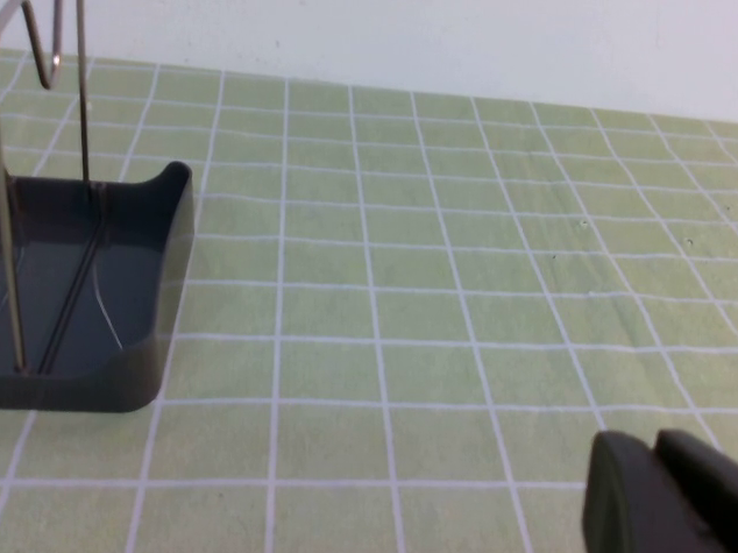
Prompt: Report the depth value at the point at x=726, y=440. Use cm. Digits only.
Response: 38.0

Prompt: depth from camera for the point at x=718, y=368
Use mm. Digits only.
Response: 422

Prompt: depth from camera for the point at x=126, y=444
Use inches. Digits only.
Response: 12.2

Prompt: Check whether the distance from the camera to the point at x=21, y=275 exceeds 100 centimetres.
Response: No.

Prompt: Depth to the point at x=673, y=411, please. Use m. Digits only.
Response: 0.390

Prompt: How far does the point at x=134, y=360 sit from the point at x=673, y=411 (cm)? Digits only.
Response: 28.5

